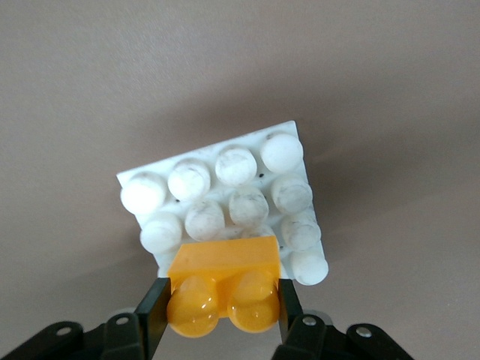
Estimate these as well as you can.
| the yellow block width estimate (centimetres) | 5.2 |
